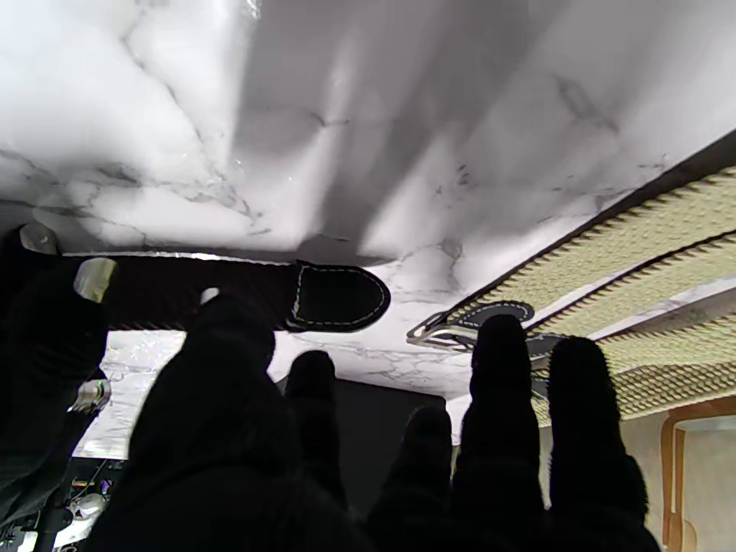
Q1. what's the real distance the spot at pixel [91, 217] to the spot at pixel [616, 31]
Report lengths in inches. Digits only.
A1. 6.6

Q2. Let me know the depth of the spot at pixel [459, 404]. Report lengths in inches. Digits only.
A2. 14.9

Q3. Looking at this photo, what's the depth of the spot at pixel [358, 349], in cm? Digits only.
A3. 26.4

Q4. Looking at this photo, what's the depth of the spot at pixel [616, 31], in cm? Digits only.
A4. 9.0

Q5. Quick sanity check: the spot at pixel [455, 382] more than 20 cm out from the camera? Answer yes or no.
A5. yes

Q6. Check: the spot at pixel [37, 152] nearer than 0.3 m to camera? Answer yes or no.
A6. yes

